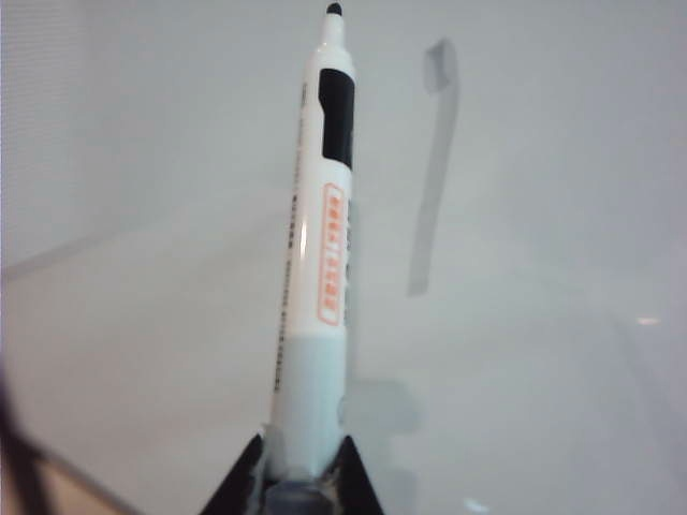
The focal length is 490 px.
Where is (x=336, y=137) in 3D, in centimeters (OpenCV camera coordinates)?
(-0.3, -3.1, 12.9)

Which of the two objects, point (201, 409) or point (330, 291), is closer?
point (330, 291)

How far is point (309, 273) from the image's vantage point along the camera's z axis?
0.11 m

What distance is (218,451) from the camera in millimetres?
407

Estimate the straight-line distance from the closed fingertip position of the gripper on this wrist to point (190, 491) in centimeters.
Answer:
42.3

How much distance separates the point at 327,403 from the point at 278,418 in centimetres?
1.0

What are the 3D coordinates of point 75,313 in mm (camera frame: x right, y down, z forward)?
(-254, 54, 455)

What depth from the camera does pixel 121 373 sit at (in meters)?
0.44

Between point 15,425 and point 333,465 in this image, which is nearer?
point 333,465

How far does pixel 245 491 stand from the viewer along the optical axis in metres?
0.08

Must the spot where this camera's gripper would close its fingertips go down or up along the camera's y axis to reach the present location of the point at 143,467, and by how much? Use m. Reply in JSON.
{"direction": "down", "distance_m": 0.168}

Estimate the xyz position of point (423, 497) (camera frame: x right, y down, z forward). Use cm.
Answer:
(4.6, 15.2, 30.8)

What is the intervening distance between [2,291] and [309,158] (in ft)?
1.61

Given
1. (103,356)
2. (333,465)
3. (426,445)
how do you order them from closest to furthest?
(333,465) < (426,445) < (103,356)

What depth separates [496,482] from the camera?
29.1cm

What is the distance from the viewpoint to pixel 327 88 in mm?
134

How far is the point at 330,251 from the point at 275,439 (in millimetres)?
44

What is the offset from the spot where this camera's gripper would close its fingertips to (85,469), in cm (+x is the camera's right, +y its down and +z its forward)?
(-27.8, 19.5, 43.6)

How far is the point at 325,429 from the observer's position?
0.10 m

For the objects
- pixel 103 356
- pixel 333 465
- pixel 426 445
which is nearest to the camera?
pixel 333 465

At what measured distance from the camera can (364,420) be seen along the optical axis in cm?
32.2

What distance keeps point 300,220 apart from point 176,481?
0.43 metres

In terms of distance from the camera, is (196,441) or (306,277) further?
(196,441)

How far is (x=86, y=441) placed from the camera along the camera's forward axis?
51.0cm

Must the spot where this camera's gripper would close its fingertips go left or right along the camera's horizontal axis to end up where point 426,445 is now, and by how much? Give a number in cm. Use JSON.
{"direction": "right", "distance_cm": 5.7}

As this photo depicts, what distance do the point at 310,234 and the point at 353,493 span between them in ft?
0.19
